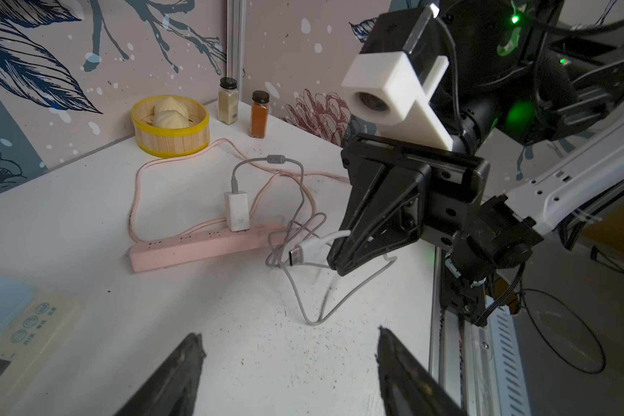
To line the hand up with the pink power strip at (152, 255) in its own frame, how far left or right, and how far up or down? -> Left: 18.6 cm, down: 12.3 cm
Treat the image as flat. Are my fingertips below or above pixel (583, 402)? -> Above
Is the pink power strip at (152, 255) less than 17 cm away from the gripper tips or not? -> No
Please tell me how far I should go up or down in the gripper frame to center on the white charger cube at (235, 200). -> Down: 7.6 cm
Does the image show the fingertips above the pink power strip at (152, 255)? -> No
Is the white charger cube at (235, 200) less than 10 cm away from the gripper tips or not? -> No
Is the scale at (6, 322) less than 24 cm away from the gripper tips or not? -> No
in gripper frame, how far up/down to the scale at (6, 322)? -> Down: 13.6 cm
